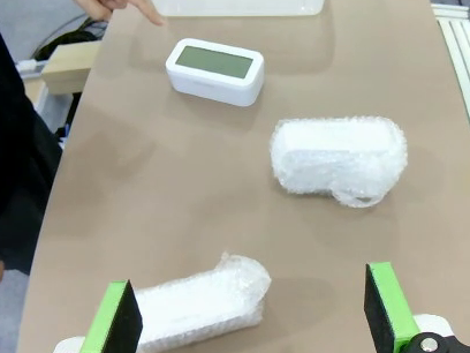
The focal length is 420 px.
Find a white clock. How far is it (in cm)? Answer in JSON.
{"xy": [207, 70], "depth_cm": 57.8}
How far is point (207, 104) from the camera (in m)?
0.606
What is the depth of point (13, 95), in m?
0.634
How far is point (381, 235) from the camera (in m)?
0.487
